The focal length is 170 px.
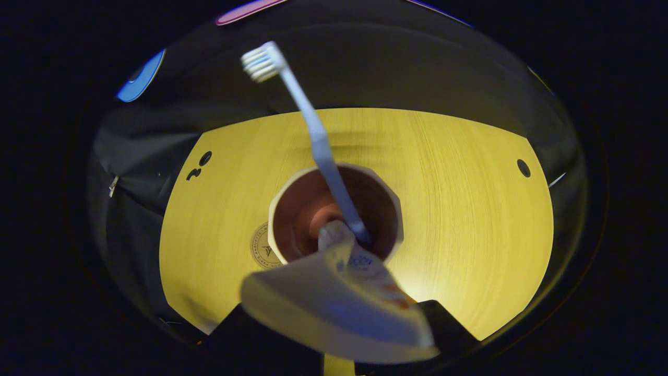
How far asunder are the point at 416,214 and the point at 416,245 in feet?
0.169

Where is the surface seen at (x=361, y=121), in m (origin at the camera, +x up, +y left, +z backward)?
(0.164, -0.057, -0.313)

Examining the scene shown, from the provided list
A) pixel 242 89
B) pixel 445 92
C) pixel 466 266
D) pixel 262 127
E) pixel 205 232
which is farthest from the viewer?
pixel 262 127

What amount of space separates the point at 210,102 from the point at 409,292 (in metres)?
0.569

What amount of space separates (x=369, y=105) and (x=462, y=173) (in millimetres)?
244

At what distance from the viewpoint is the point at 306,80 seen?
0.237 m

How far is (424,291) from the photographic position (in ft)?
0.573

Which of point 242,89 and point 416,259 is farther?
point 242,89

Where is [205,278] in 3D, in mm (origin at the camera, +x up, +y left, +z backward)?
(-204, 269, -227)

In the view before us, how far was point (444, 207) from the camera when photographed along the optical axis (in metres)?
0.219

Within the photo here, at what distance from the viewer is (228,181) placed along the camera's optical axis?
1.017 ft

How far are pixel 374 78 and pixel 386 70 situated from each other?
0.030 meters

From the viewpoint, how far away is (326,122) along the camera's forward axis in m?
0.327

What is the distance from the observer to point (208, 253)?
250mm

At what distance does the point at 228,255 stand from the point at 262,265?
0.262 ft

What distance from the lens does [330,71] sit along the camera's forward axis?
0.694 feet

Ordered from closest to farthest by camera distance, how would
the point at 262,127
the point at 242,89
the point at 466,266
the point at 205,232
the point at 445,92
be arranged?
the point at 466,266
the point at 445,92
the point at 242,89
the point at 205,232
the point at 262,127

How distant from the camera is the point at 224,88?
0.724 ft

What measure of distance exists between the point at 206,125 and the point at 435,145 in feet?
1.961

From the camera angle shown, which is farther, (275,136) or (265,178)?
(275,136)

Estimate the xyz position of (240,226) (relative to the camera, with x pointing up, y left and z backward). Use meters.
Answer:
(-0.070, 0.169, -0.263)

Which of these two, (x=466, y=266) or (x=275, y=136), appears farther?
(x=275, y=136)

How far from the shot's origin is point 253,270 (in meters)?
0.227
